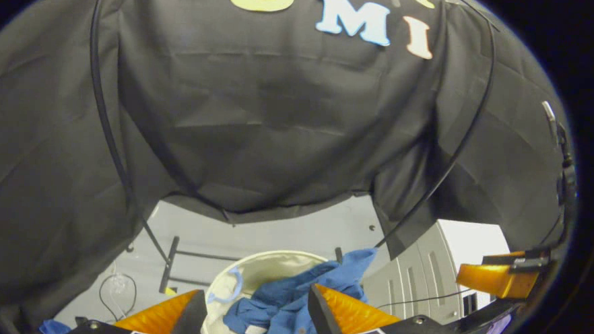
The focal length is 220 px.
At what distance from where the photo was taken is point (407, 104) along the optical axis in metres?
1.033

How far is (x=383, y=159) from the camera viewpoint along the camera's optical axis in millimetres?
1220

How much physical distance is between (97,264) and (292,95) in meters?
1.224

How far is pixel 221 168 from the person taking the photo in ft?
3.143

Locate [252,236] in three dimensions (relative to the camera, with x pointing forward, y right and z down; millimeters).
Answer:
(978, -210, 382)

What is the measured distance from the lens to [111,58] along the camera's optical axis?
1.694 feet

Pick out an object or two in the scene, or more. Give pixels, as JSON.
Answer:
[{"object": "blue garment", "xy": [289, 308]}]

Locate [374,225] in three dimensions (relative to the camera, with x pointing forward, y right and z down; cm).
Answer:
(127.3, 51.0, 40.6)

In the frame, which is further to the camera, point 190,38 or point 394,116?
point 394,116

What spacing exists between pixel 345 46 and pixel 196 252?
1.255 m

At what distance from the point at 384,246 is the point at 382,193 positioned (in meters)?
0.403

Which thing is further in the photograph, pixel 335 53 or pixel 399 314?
pixel 335 53

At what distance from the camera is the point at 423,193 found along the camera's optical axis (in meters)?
1.185

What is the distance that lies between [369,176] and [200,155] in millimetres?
1005

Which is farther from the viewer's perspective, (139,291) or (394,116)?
(394,116)

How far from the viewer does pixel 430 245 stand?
1.845 feet

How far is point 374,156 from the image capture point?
119.9 centimetres

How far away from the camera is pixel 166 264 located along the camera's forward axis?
0.709 metres
